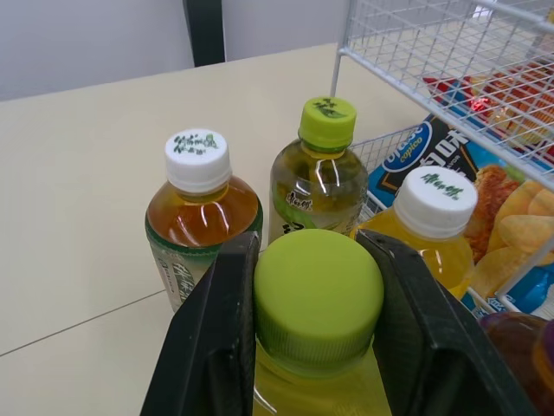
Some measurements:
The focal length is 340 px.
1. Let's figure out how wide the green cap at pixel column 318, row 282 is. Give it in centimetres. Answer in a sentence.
Side to side, the width of the green cap at pixel column 318, row 282 is about 2.8 centimetres.
